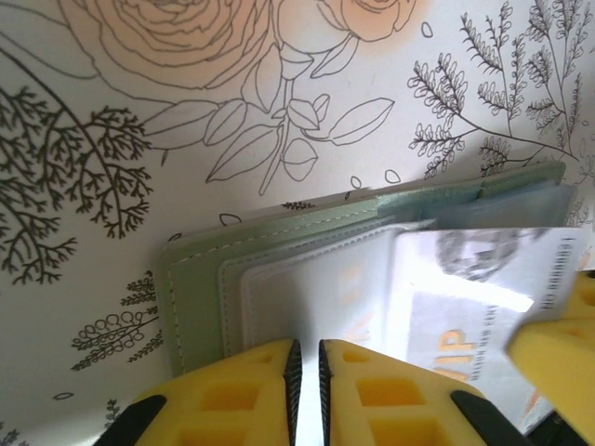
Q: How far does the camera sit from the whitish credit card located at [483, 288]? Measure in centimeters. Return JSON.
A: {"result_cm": 10.6}
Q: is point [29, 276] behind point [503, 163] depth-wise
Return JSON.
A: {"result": false}
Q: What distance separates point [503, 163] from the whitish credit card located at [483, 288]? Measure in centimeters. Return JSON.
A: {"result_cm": 5.1}
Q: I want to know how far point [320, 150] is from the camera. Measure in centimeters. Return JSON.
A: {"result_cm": 8.4}
